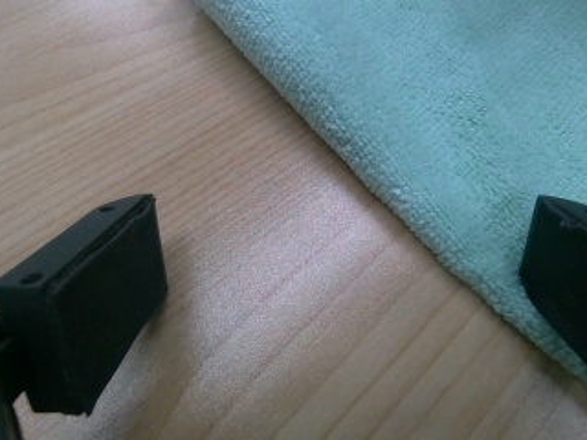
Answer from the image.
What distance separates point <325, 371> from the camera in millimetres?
91 mm
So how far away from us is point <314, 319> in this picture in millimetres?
95 mm
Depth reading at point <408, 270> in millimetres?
100 mm
